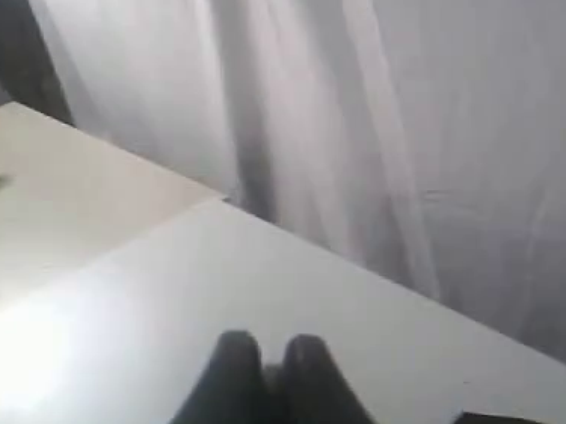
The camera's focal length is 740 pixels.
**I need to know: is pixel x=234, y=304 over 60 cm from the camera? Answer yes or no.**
yes

